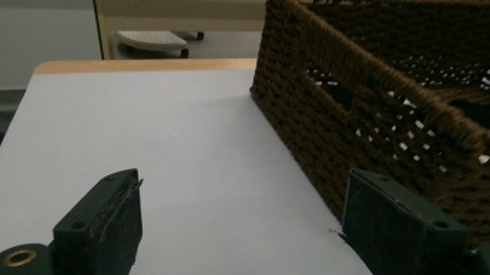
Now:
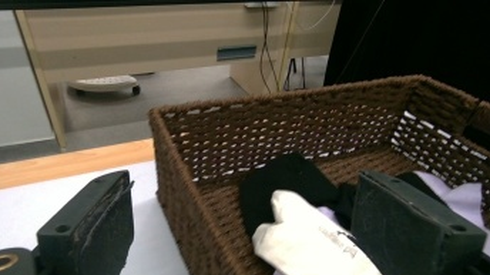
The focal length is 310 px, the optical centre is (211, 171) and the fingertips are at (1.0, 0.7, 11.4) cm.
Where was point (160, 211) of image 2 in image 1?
[253, 103]
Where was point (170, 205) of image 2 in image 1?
[270, 94]
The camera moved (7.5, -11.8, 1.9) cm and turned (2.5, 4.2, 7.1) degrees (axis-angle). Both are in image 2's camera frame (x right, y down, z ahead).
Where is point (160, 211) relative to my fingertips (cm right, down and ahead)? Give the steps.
Match in image 1: (253, 103)
Lens distortion: small
With the camera's turn undone = (253, 103) rotated by (-2.5, -4.2, -7.1) degrees = (222, 114)
Parallax in y = 114 - 211 = -97 px
Pixels from centre = 114 - 171 = -57 px
Depth = (focal length * move down - pixels from centre * move ahead) / parallax = (310 * (-11.8) - (-57) * 1.9) / (-97) = (-3658 - (-108.3)) / (-97) = -3549.7 / (-97) = 36.6 cm
Right of the camera = (x - centre x) * depth / focal length = (160 - 211) * 36.6 / 310 = -6.0 cm
Down from the camera = (y - centre y) * depth / focal length = (211 - 171) * 36.6 / 310 = 4.7 cm
Offset = (right, down, depth) - fingertips = (-6.0, 4.7, 36.6) - (1.0, 0.7, 11.4) = (-7.0, 4.0, 25.2) cm
Between the fingers? no
